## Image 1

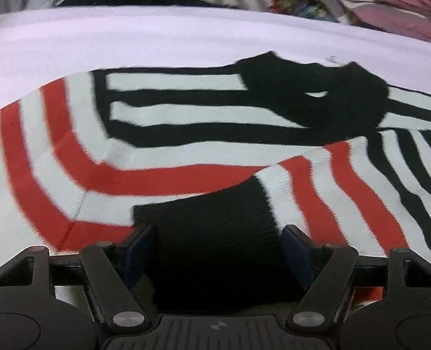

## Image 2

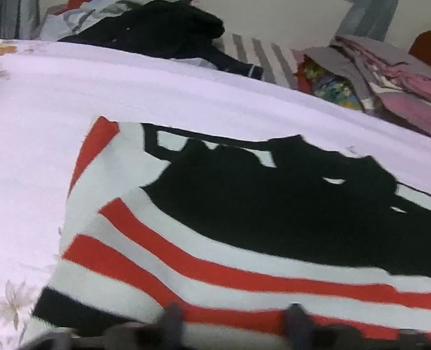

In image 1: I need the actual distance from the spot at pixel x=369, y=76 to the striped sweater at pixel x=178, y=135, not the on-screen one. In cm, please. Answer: 22.1
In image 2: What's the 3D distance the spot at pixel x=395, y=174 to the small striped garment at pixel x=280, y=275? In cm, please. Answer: 25.5
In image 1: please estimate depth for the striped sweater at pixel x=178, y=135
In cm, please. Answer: 20.2
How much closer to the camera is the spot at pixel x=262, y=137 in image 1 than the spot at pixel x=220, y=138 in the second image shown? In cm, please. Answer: 11.6
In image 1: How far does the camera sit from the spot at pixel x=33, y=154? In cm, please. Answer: 17.6
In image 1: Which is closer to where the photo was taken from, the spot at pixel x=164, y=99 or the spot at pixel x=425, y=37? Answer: spot at pixel x=164, y=99
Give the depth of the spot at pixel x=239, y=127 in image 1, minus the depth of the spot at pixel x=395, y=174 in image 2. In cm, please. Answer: -15.9
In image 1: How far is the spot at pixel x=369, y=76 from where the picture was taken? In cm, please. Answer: 28.5
